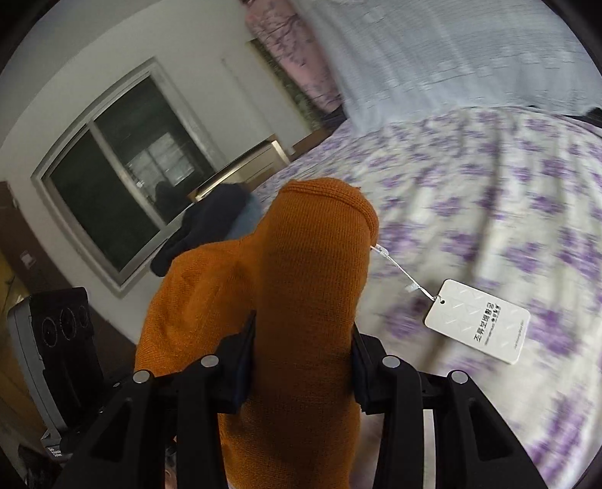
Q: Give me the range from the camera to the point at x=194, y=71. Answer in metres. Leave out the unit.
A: 1.109
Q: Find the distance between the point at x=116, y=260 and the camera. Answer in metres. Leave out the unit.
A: 1.322
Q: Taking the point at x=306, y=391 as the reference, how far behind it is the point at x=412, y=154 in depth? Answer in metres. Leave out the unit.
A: 0.377
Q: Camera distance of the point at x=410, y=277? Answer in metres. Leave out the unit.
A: 0.229
